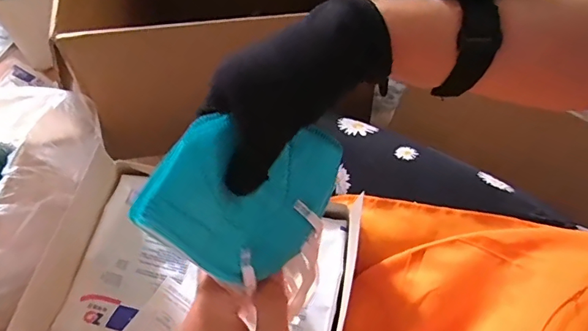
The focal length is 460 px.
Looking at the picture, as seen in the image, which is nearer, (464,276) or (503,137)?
(464,276)

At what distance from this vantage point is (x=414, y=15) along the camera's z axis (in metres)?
0.287

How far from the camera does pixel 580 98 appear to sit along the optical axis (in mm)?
327

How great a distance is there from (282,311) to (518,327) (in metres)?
0.203

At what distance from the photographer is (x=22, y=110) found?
0.517 m

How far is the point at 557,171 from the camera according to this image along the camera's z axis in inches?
20.94

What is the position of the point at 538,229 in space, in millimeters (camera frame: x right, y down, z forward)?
(227, 59, 424)

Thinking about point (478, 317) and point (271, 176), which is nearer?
point (271, 176)

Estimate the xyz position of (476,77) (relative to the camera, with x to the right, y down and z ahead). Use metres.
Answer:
(0.124, -0.060, 0.312)

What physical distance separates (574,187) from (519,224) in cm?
15.8

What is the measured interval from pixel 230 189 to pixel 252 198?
17 mm

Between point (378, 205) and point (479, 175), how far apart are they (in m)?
0.113

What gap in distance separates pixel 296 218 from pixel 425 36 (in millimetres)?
145

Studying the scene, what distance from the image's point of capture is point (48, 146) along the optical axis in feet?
1.641

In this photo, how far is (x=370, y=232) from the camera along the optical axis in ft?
1.530

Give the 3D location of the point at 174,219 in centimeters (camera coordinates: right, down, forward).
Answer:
(-6.9, 3.1, 26.4)

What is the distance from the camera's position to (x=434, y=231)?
1.457ft

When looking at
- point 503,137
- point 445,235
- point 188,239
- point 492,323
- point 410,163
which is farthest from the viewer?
point 503,137

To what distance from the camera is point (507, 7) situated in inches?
11.45

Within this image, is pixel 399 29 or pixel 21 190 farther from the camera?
pixel 21 190

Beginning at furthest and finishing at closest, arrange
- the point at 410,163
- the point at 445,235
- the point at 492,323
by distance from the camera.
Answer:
the point at 410,163 > the point at 445,235 > the point at 492,323

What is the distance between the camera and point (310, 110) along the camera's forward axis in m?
0.281

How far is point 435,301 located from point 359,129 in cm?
20.8
